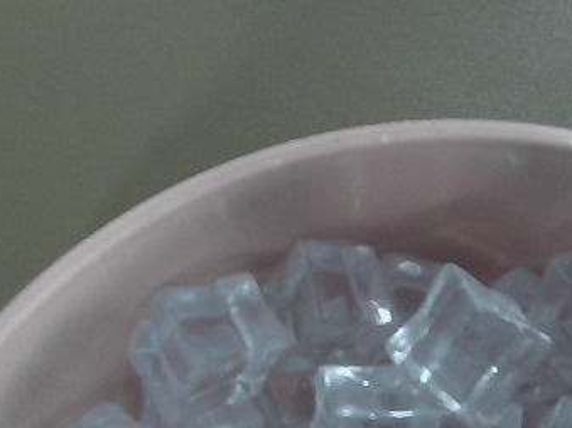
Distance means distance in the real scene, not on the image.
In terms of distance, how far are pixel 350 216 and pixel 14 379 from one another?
71 mm

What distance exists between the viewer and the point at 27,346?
0.146 metres

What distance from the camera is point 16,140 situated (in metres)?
0.240

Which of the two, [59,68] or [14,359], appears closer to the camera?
[14,359]

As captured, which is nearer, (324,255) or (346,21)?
(324,255)

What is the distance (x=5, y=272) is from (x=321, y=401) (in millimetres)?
116

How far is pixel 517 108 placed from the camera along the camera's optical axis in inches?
9.04

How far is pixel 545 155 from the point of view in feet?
0.459

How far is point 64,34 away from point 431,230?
0.141 m

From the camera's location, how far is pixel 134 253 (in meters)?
0.151

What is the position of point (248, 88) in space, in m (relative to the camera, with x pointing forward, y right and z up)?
(0.237, -0.011, 0.038)

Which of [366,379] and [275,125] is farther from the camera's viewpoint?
[275,125]

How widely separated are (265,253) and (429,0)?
0.378 feet

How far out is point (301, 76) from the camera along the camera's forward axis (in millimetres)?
237

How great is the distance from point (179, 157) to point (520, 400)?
0.408 ft

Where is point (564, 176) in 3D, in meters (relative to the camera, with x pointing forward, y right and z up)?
(0.142, 0.052, 0.007)

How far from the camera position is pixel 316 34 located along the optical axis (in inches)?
9.40

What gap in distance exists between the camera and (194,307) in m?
0.162

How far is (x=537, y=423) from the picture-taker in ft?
0.515

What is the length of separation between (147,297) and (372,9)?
125mm

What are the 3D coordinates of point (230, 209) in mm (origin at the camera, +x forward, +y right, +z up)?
(153, -11, 1)
